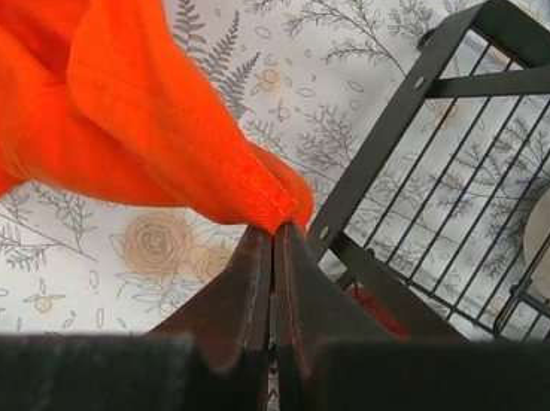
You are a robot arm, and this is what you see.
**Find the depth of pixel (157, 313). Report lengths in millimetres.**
approx. 371 millimetres

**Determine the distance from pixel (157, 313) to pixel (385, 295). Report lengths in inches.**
approx. 7.3 inches

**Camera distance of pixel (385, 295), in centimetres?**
approx. 23.0 centimetres

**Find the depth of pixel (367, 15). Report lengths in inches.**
approx. 14.1 inches

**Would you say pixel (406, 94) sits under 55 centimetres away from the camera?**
yes

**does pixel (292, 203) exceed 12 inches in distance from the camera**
no

